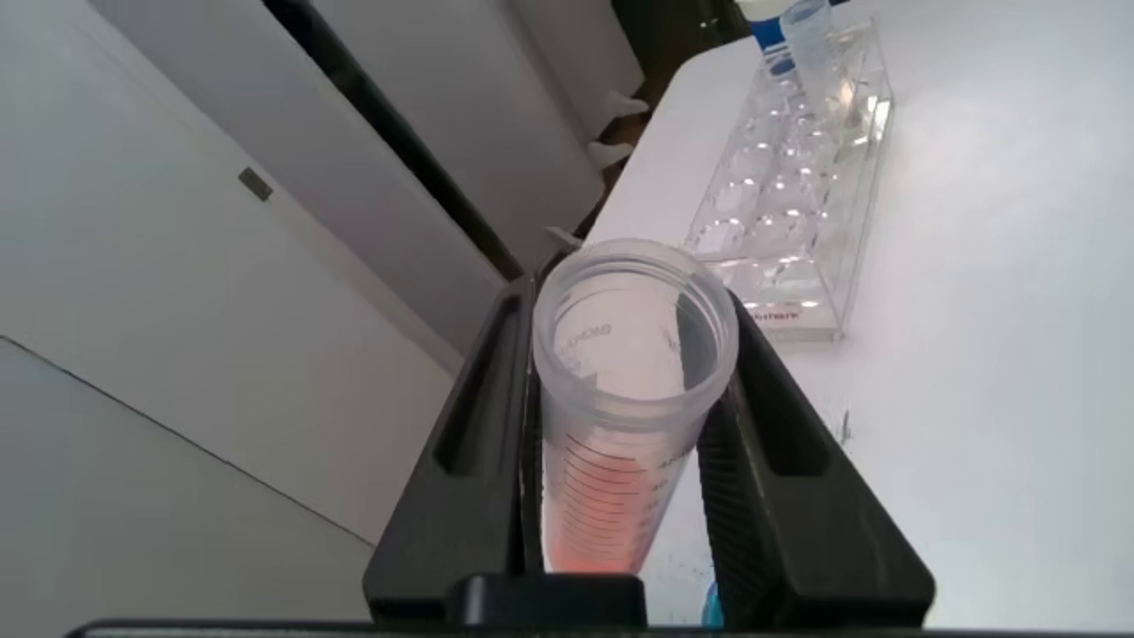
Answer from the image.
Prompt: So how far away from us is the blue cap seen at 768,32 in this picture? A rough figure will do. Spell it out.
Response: fifty-one centimetres

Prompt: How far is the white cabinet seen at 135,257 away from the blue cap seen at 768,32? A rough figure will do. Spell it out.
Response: eighty-one centimetres

